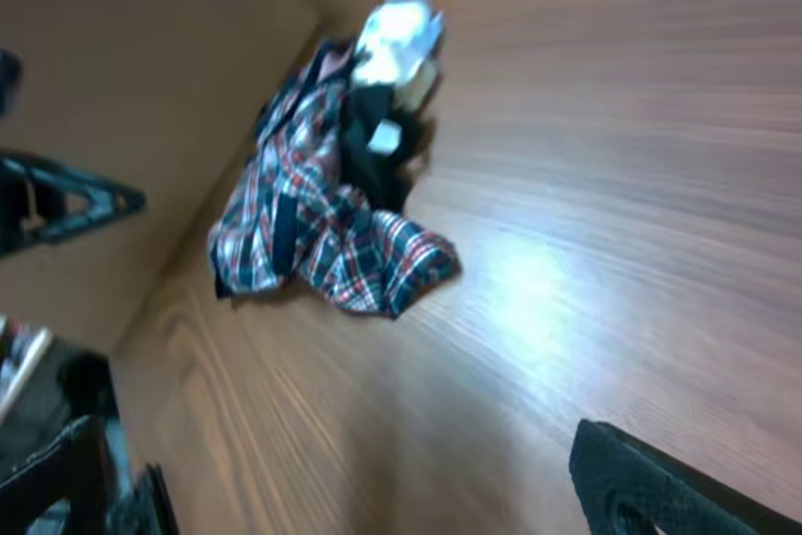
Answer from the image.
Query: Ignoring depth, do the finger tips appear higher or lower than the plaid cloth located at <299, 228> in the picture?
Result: lower
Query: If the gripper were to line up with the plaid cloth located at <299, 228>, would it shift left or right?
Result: left
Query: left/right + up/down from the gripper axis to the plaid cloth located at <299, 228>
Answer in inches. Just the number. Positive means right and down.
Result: -2.2, 3.7
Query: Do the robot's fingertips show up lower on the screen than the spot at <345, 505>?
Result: no
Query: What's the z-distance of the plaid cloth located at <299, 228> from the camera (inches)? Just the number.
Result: 19.0
